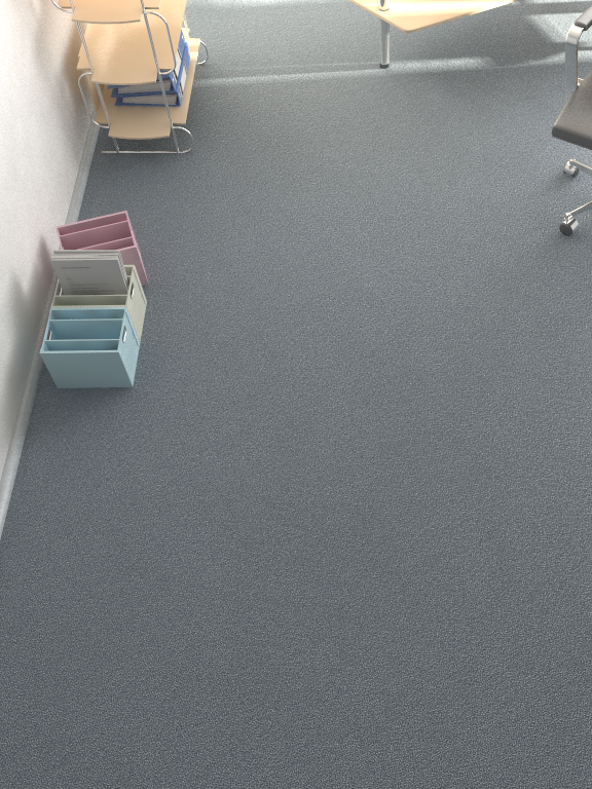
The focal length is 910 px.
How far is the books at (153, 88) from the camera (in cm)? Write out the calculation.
Edge pixels: (115, 103), (190, 54)
True size ≈ 36.0 cm
Apparent size = √((190 - 115)² + (103 - 54)²) = 90 px
Depth = focal length × true size / apparent size = 910 × 36.0 / 90 = 364.0 cm
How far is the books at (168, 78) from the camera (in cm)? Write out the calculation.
Edge pixels: (118, 103), (189, 50)
True size ≈ 35.5 cm
Apparent size = √((189 - 118)² + (103 - 50)²) = 89 px
Depth = focal length × true size / apparent size = 910 × 35.5 / 89 = 363.0 cm
